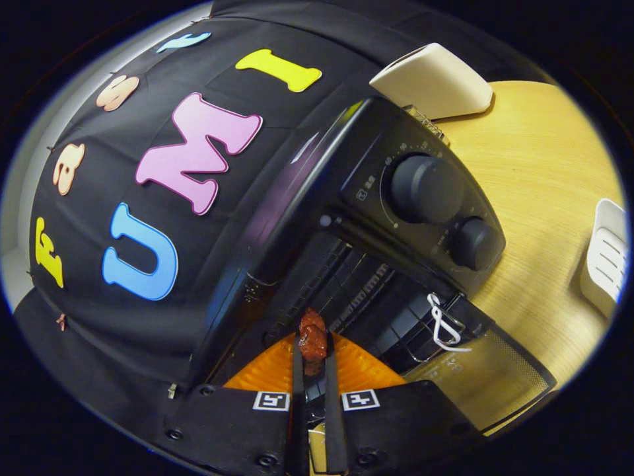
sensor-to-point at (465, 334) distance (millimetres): 123
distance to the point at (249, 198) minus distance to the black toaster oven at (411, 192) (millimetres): 495
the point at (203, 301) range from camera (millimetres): 612
